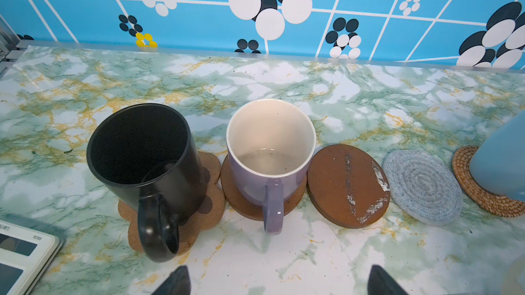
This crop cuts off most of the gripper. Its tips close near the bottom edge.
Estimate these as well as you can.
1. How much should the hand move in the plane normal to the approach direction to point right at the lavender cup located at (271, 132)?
Shift 4 millimetres left and 20 millimetres down.
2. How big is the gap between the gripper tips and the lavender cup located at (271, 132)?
That's about 191 millimetres.
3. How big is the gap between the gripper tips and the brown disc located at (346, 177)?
That's about 226 millimetres.
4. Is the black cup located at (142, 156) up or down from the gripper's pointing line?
The gripper should go down.
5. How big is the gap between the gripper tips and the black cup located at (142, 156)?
That's about 215 millimetres.
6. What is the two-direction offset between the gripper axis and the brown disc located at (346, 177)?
Go 93 millimetres right and 81 millimetres down.
